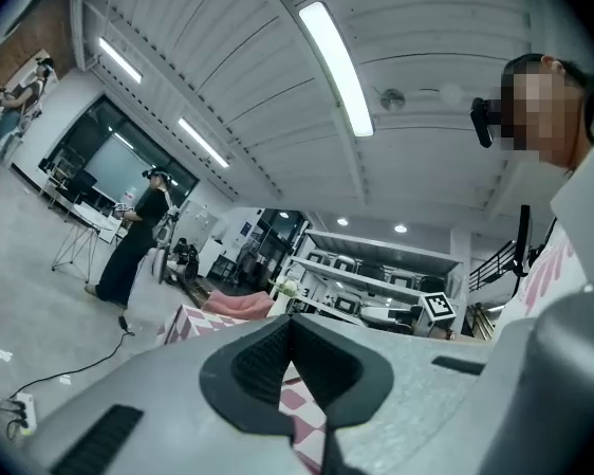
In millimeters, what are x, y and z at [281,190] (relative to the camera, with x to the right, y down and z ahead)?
(-363, -1123, 3735)

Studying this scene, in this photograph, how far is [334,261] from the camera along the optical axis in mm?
2068

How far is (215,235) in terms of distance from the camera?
4.241 meters

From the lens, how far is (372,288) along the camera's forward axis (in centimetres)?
176.6

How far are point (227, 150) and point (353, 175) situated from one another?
8.645ft

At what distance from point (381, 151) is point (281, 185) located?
2228 millimetres

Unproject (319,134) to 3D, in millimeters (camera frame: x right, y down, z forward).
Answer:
(327, -1418, 1980)

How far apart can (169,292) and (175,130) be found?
3.700 metres

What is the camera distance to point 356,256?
2.383m

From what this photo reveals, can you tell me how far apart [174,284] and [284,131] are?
12.182ft

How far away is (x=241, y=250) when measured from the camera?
485.2cm

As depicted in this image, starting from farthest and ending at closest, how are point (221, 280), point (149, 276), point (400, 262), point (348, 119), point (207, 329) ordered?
point (221, 280), point (149, 276), point (400, 262), point (348, 119), point (207, 329)

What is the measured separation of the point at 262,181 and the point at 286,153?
101.8 cm

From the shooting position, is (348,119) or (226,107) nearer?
(348,119)

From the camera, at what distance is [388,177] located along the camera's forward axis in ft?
7.002

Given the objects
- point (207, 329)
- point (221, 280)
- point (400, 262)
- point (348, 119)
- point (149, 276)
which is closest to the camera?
point (207, 329)

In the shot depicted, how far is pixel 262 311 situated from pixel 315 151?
232.0cm

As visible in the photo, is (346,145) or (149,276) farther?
(149,276)

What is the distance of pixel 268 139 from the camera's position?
2382mm

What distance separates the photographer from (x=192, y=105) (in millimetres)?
1828

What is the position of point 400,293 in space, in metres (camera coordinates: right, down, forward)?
(1.096, 0.592, 1.495)

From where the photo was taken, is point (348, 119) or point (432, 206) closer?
point (348, 119)

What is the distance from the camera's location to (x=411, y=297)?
1.450 meters
